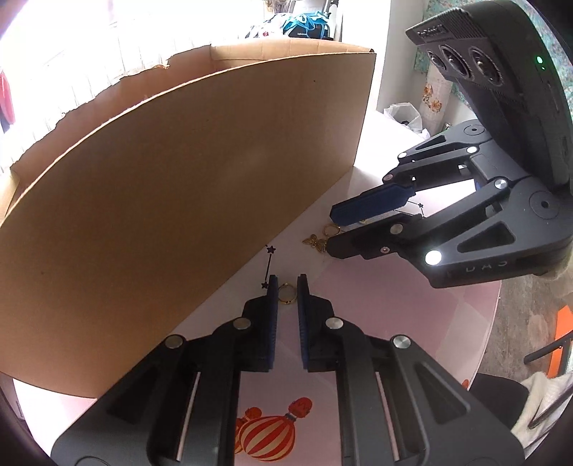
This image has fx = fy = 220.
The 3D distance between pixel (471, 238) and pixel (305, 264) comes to 10 centimeters.
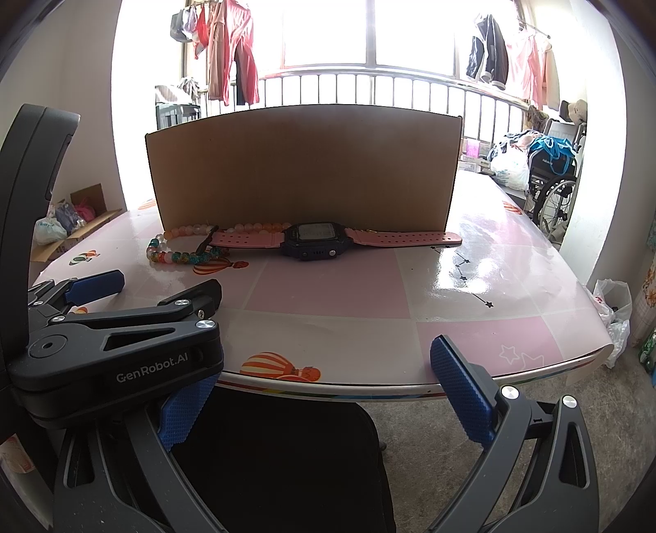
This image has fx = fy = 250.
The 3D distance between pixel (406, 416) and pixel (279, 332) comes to 58 centimeters.
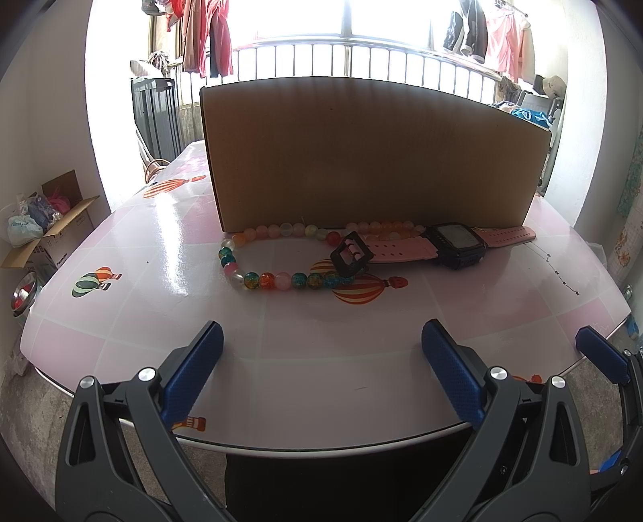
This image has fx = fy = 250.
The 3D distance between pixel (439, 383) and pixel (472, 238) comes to 14 centimeters.
